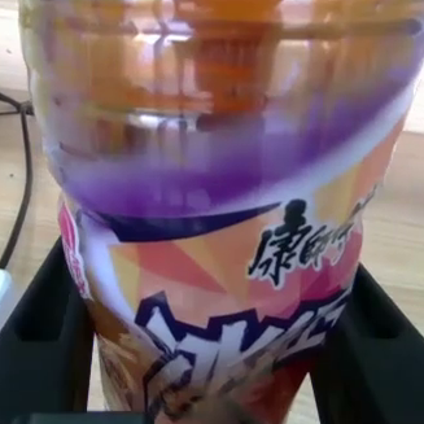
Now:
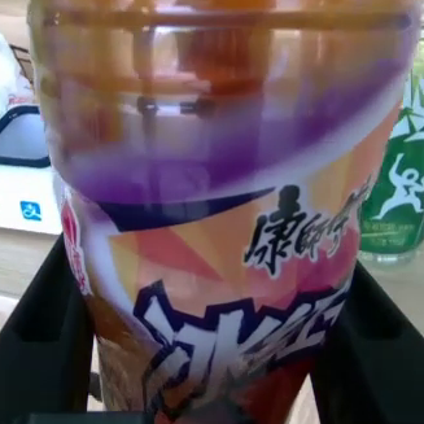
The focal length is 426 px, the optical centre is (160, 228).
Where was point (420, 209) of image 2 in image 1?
out of view
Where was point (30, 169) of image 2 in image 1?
out of view
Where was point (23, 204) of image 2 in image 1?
out of view
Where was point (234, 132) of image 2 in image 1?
moved
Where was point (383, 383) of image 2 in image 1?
on the gripper
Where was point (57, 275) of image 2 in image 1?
on the gripper
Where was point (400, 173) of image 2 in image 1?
out of view
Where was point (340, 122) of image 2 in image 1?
on the gripper
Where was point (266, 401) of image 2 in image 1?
on the gripper
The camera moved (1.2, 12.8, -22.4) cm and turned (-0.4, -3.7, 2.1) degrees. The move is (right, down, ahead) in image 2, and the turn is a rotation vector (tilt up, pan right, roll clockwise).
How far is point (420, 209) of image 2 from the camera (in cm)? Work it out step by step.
Match in image 1: out of view, so can't triangulate
Estimated depth ≈ 25.1 cm
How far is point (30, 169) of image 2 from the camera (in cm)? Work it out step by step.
Match in image 1: out of view, so can't triangulate
Estimated depth ≈ 33.1 cm
